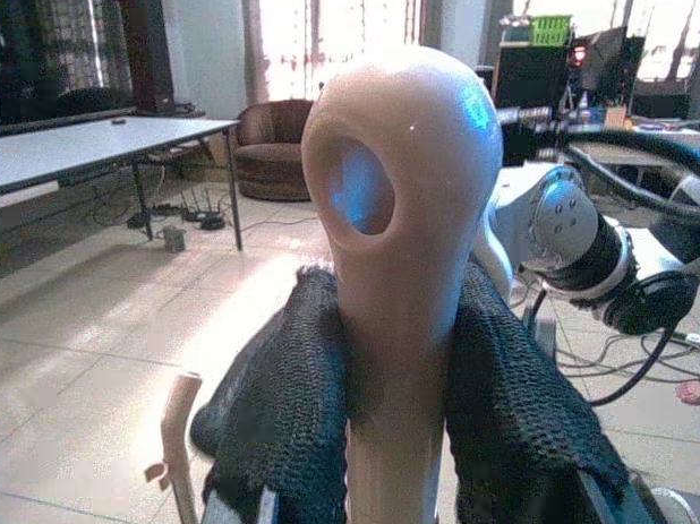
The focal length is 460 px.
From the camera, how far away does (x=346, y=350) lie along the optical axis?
0.077 meters

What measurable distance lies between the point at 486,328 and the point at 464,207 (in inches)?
0.84

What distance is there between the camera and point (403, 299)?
7.0 cm

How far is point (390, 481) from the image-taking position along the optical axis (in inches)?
3.76

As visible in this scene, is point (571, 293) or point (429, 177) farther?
point (571, 293)

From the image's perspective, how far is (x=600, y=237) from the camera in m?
0.299

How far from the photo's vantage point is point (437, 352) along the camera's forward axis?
76 mm

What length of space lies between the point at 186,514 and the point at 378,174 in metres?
0.663

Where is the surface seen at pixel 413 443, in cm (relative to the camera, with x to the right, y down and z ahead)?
(1.2, 3.4, 8.7)

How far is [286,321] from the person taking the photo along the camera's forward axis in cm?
7.8

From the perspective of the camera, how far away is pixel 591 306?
1.103 feet

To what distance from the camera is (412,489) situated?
98 mm

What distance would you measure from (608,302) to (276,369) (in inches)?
12.91

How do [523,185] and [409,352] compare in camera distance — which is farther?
[523,185]

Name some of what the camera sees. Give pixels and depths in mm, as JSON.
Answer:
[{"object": "handle", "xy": [384, 216], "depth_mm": 68}]

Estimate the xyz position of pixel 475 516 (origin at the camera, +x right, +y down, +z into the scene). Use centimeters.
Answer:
(1.8, 3.7, 6.7)

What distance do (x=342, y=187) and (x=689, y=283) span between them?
347 millimetres

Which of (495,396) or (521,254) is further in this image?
(521,254)
